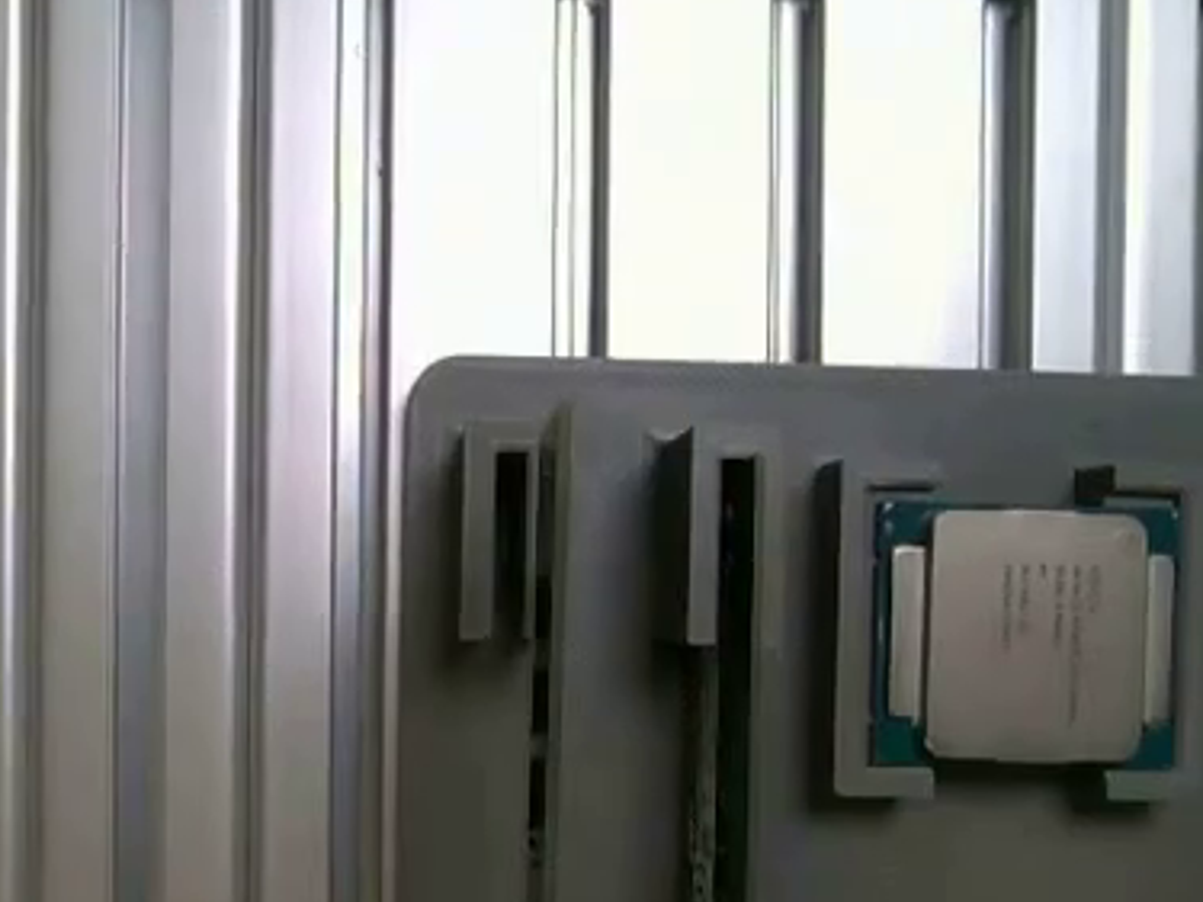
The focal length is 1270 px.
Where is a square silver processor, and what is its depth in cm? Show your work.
Location: (1034, 611)
Opposite edges: (1036, 511), (1036, 762)
Apparent span = 762 - 511 = 251 px
Physical span ~ 4.2 cm
Depth = focal length * physical span / apparent span = 1270 * 4.2 / 251 = 21.3 cm
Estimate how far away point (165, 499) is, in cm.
22.9
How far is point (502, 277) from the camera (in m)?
0.230
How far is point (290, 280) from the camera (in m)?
0.229
